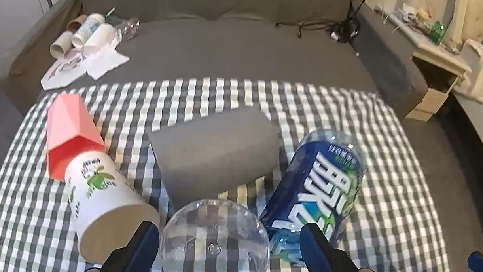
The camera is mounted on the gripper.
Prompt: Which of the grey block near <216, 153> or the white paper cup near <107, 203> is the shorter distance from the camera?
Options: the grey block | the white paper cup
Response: the white paper cup

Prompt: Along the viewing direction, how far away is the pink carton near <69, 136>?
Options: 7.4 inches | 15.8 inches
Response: 7.4 inches

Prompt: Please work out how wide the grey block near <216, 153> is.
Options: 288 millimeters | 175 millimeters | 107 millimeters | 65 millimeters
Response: 65 millimeters

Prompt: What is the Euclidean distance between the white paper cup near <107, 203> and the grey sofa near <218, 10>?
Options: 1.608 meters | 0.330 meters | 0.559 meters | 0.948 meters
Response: 0.948 meters

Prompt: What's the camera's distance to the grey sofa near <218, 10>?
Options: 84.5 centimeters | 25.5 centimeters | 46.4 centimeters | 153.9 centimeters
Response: 84.5 centimeters

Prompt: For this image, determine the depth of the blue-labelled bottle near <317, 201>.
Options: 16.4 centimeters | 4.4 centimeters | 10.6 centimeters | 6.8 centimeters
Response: 16.4 centimeters

